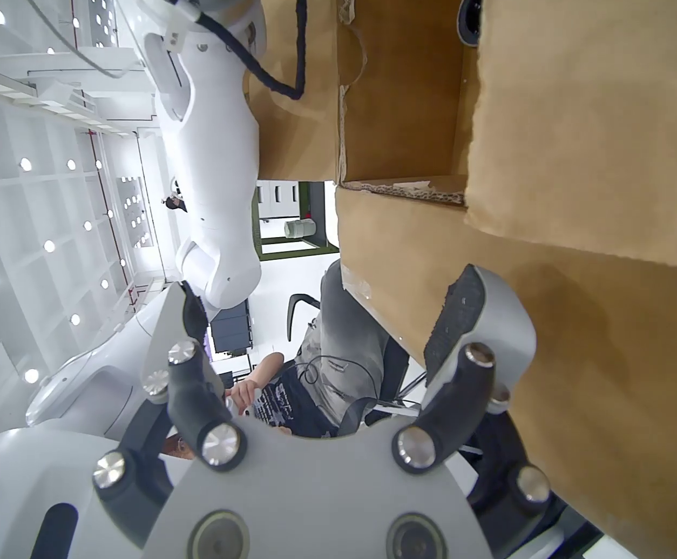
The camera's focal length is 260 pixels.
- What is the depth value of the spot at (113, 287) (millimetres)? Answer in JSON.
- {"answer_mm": 5656}
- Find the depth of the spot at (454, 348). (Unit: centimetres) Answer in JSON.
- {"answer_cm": 8.1}
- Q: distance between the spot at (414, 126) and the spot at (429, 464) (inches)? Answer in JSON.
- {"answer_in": 11.8}
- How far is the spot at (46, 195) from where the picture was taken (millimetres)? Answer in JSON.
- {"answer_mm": 3959}
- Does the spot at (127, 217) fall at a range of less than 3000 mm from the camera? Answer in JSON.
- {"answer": false}
